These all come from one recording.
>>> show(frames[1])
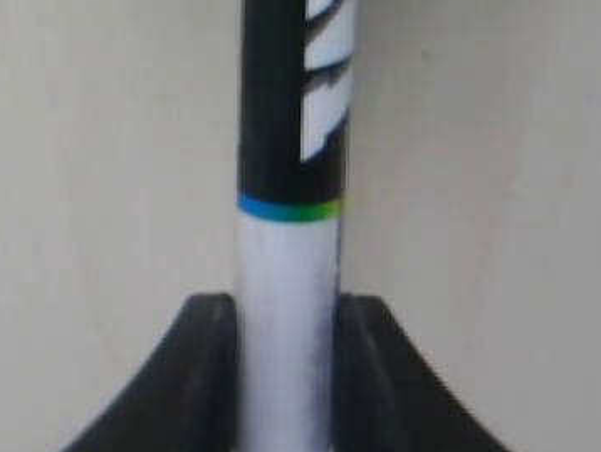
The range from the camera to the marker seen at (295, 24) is 9.2cm.
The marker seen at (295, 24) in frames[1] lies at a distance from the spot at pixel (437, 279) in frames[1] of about 6.9cm.
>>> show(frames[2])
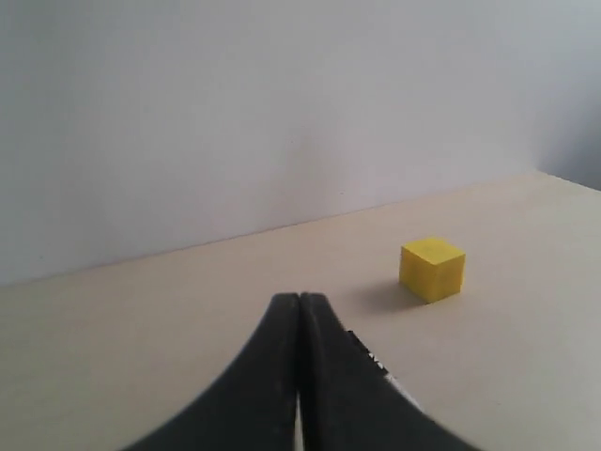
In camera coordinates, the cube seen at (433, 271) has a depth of 60.2cm.
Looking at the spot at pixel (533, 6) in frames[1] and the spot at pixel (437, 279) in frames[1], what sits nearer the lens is the spot at pixel (533, 6) in frames[1].
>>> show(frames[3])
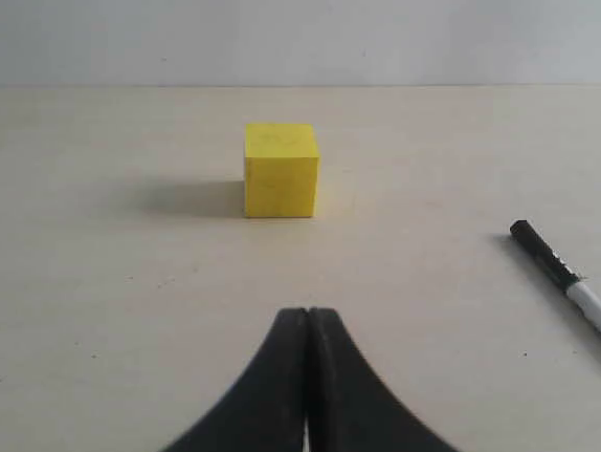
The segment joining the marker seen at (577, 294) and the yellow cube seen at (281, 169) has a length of 23.9cm.
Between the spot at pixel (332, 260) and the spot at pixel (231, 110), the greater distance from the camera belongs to the spot at pixel (231, 110).
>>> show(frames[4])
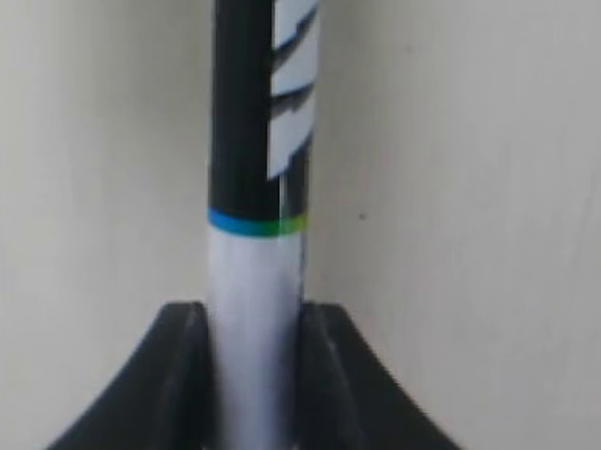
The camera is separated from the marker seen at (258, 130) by 9.6cm.
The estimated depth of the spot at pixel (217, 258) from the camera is 10.5cm.
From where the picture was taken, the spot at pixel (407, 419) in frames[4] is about 8.7cm away.
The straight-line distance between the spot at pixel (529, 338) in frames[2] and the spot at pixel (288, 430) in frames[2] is 57.3cm.
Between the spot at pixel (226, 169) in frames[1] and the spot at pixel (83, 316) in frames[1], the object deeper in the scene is the spot at pixel (83, 316) in frames[1].
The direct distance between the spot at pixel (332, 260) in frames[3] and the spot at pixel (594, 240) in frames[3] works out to 23.7cm.
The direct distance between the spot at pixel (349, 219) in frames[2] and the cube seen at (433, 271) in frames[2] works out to 27.6cm.
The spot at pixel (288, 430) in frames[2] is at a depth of 6.2cm.
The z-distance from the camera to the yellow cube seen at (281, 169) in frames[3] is 40.9cm.
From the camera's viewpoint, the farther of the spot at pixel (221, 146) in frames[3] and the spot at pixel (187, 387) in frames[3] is the spot at pixel (221, 146) in frames[3].
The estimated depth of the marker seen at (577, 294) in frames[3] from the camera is 37.9cm.
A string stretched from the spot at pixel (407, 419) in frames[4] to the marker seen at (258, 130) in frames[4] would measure 3.8cm.
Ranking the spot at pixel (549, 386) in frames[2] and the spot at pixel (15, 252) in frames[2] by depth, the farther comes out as the spot at pixel (15, 252) in frames[2].
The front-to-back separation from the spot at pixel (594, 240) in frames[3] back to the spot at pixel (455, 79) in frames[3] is 25.3cm.
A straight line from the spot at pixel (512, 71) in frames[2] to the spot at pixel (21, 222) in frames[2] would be 89.4cm long.
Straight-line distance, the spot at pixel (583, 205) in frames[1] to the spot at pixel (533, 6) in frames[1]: 3.4cm.
